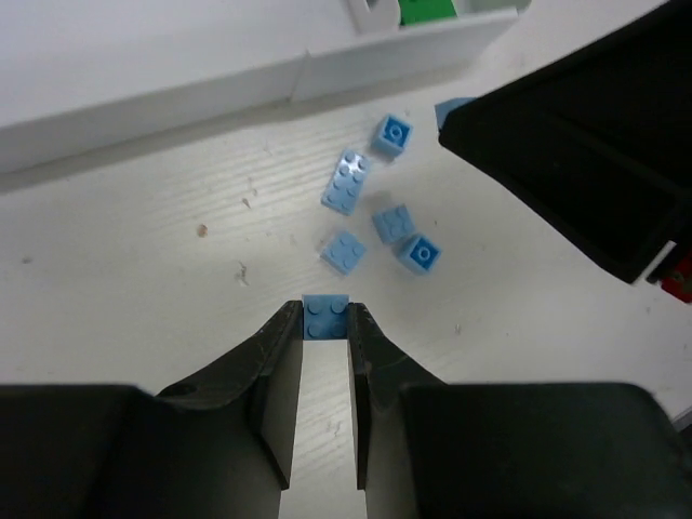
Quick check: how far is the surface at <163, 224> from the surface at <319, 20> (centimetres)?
13.2 cm.
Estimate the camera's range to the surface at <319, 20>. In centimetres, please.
21.9 cm.
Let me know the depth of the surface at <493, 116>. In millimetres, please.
139 mm.
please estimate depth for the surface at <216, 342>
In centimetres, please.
19.3 cm.
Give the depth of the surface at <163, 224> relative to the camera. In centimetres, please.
19.0 cm.
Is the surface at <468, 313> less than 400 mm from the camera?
Yes.
